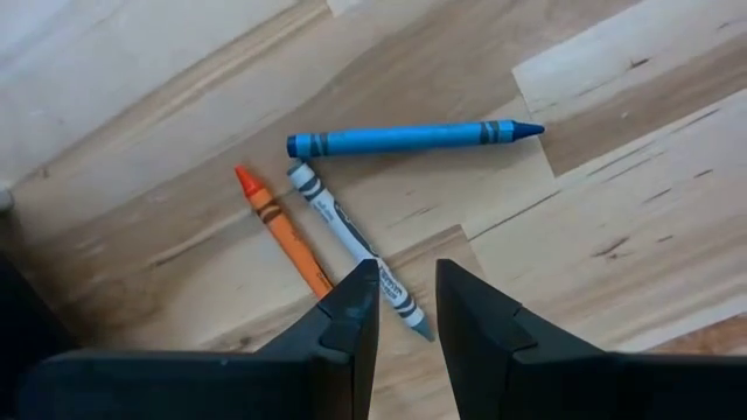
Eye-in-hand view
To bring the orange crayon at pixel x=258, y=194 and the gripper together by moving only the orange crayon at pixel x=258, y=194, which way should it go in the camera view: left or right?
=> Right
In a mirrored, selfie-style preview of this shot, which way from the orange crayon at pixel x=258, y=194 is the blue crayon at pixel x=398, y=139: left or right?
=> Left
